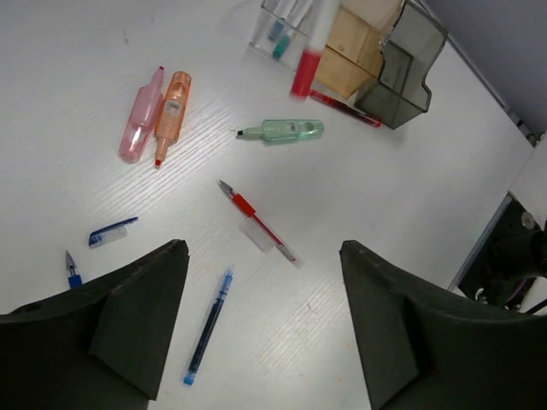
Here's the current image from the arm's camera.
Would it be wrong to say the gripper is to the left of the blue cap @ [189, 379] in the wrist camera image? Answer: yes
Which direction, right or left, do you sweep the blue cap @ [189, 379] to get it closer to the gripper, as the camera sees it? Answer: right
